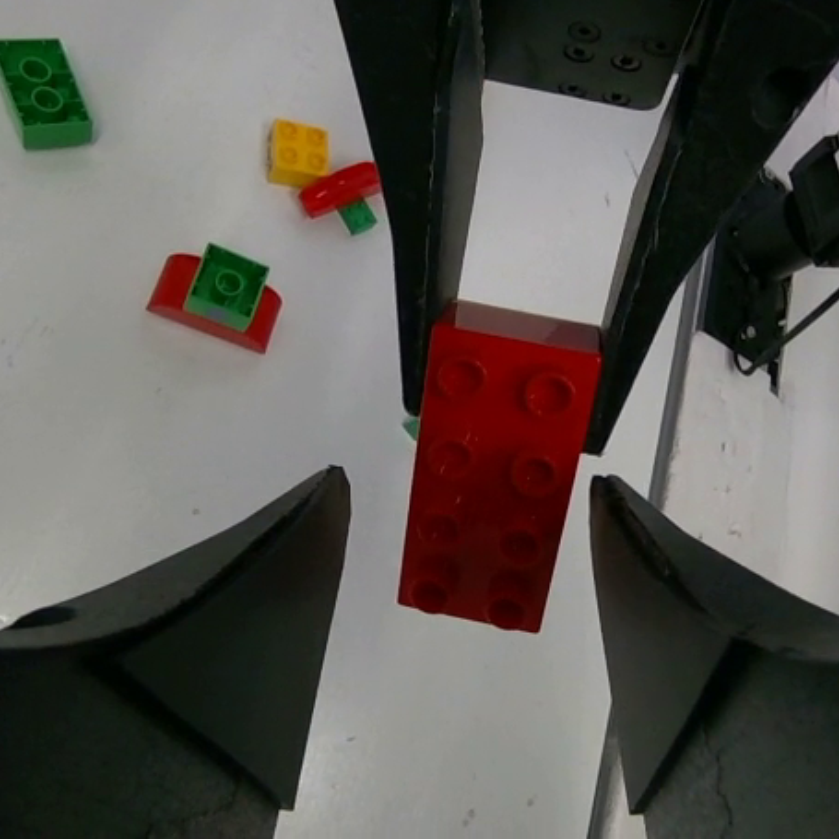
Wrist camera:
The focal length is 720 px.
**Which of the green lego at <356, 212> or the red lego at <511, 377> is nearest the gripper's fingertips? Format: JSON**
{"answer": "red lego"}

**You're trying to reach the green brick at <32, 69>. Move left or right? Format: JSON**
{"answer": "left"}

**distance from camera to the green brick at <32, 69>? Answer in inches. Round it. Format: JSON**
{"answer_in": 14}

